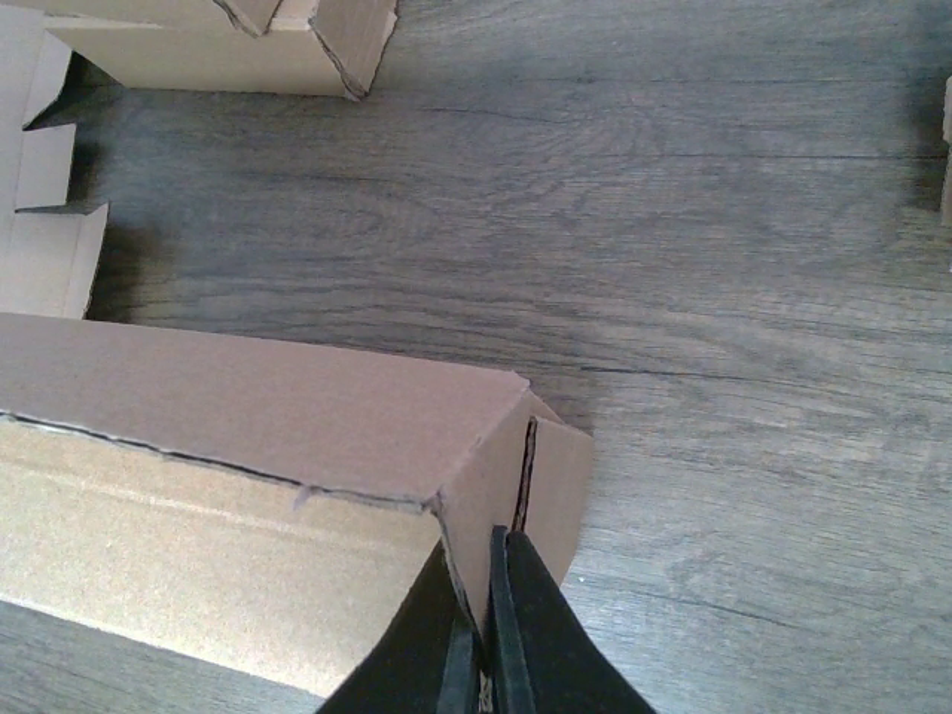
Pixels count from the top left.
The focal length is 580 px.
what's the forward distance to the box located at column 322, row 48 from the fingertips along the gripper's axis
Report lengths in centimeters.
26.7 centimeters in the pointing direction.

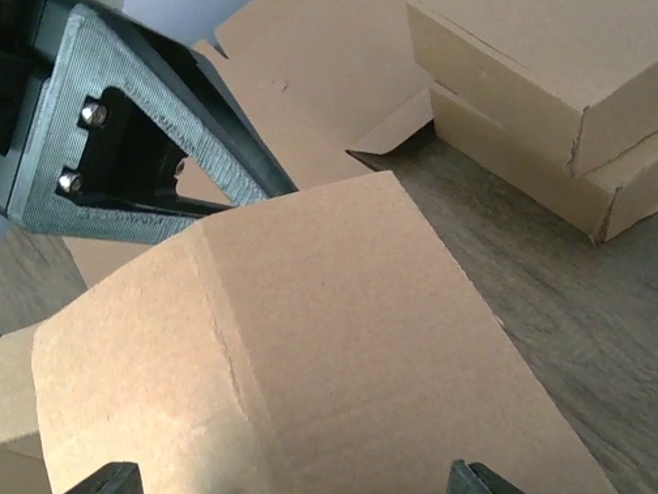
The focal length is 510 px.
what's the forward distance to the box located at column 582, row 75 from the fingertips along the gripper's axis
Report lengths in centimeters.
27.2 centimeters in the pointing direction.

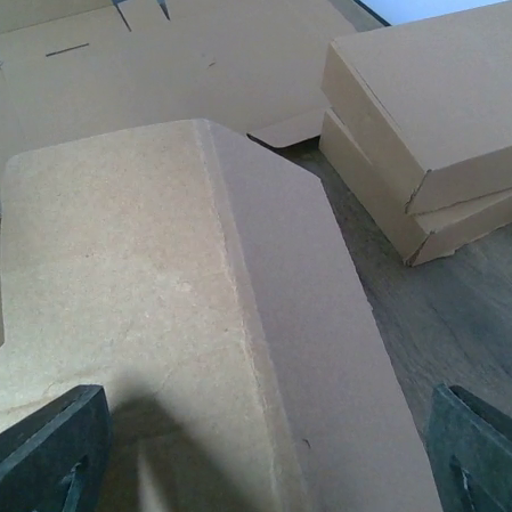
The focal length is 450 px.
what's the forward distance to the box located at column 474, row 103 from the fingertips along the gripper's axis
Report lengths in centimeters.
35.7 centimeters in the pointing direction.

